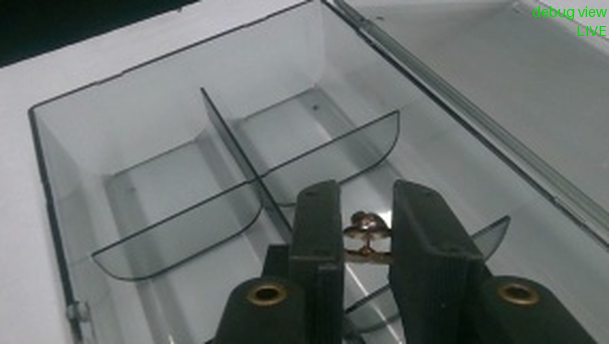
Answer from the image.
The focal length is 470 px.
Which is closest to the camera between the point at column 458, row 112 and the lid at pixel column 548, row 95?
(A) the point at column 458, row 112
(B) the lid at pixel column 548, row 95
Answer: A
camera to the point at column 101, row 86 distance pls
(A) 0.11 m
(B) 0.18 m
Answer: B
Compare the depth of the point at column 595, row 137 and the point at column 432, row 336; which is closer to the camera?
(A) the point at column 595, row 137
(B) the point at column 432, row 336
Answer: B
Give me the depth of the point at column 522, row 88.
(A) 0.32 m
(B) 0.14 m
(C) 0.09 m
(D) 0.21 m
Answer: D
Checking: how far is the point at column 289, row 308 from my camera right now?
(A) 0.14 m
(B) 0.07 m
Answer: B
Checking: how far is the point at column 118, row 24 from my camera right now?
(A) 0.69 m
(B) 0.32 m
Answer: B
